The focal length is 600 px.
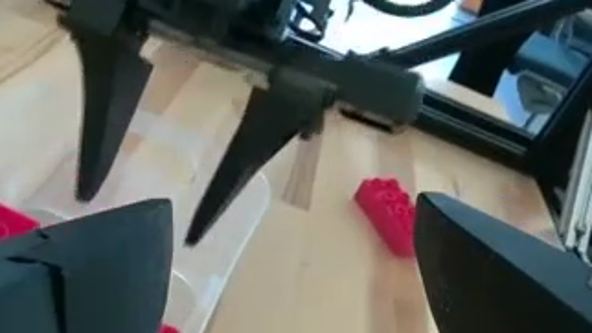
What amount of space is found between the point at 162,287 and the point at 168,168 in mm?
330

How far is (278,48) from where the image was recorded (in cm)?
24.2

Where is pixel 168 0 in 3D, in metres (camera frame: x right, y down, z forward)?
(-0.054, -0.069, 0.242)

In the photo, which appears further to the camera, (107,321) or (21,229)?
(21,229)

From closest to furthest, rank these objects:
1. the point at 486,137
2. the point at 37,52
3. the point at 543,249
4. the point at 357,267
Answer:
the point at 543,249 < the point at 357,267 < the point at 37,52 < the point at 486,137

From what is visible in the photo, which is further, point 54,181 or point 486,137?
point 486,137

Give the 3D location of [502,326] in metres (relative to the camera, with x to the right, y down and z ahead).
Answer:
(0.026, 0.021, 0.082)

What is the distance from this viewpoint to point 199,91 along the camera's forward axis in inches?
20.70

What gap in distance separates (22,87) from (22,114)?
0.036m

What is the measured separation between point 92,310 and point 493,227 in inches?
2.29

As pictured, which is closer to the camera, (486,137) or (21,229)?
(21,229)

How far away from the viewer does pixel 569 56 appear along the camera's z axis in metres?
2.586

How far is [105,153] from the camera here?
258 mm

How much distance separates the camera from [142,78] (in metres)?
0.267

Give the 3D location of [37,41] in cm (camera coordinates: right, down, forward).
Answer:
(-22.1, -10.6, 48.2)

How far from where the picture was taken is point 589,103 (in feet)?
1.993

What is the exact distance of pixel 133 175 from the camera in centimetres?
39.7

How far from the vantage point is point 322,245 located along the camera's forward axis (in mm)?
421

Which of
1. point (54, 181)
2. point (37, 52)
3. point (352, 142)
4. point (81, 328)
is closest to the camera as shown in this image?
point (81, 328)

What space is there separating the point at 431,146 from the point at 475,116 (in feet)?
0.293

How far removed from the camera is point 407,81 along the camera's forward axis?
0.234 m

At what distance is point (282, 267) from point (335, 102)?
0.176 metres

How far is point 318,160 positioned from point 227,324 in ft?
0.676
